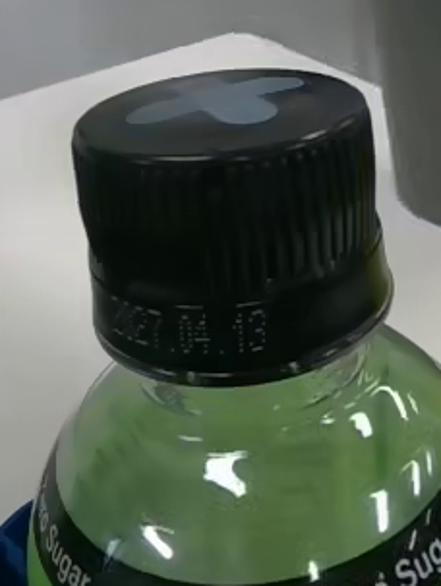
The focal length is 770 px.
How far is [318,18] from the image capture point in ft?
6.875

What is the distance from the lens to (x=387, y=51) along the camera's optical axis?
529mm

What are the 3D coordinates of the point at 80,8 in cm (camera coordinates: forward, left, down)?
(176.2, 32.6, -66.4)

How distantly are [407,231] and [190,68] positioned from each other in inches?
18.84

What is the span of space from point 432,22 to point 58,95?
58.4 centimetres

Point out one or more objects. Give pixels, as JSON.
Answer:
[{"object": "plastic bottle", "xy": [275, 542]}]

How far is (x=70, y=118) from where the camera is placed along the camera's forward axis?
87.3 centimetres

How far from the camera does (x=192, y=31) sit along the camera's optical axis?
6.329ft

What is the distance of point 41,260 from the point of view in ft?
2.063

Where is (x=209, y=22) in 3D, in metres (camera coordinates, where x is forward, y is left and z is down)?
(1.938, 0.028, -0.703)

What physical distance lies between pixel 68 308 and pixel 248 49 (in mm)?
552

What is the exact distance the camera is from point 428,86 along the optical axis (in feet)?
1.661

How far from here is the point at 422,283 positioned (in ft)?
1.717

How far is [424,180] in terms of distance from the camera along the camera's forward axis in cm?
56.6
